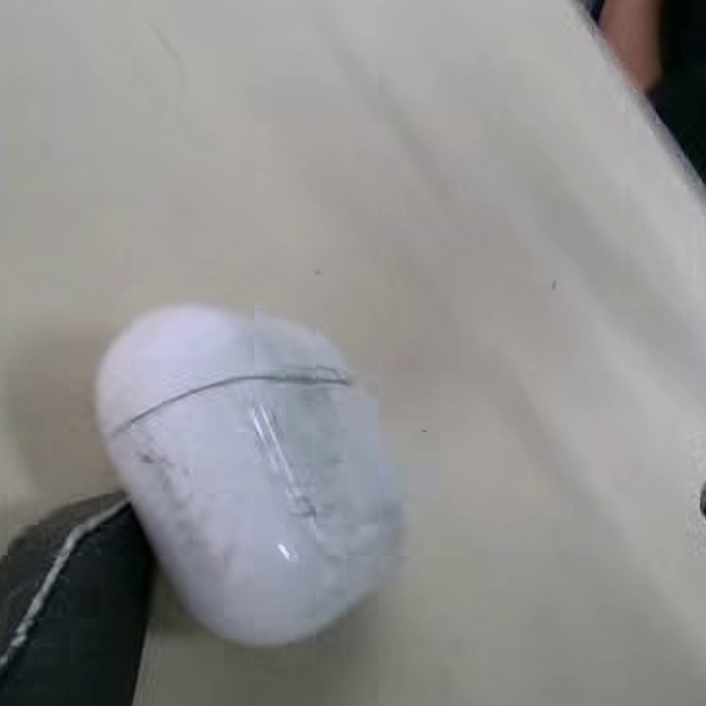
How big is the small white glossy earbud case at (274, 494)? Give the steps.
Real span ≈ 4.2 cm
Endpoints: (179, 306), (337, 617)
Span in pixels = √((337 − 179)² + (617 − 306)²) = 349 px
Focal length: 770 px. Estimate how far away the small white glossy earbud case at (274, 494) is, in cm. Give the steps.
Depth = focal length × real span / span in pixels = 770 × 4.2 / 349 = 9.3 cm
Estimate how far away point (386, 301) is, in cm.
16.1
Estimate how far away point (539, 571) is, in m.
0.157
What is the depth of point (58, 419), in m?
0.095
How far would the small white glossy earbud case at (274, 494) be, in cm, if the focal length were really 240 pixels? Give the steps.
Depth = focal length × real span / span in pixels = 240 × 4.2 / 349 = 2.9 cm
